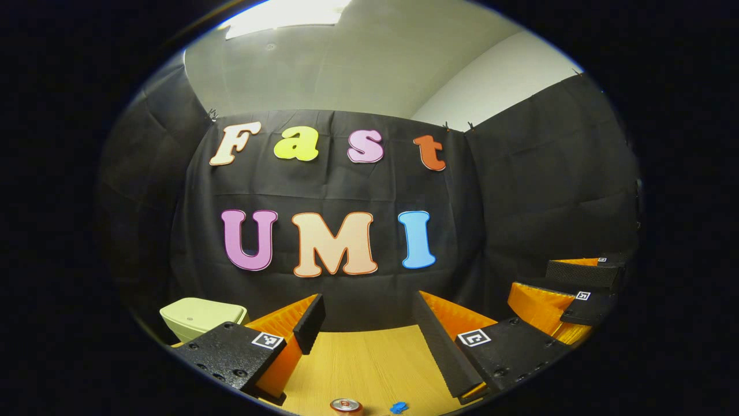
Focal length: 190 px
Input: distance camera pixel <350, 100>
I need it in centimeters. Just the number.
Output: 186.4
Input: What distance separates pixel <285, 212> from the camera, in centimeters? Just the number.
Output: 72.7
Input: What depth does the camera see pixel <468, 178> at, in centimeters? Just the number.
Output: 84.5
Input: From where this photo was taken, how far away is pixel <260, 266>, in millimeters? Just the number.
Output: 655
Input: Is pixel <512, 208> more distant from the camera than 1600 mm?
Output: no
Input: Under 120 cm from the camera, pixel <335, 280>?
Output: yes
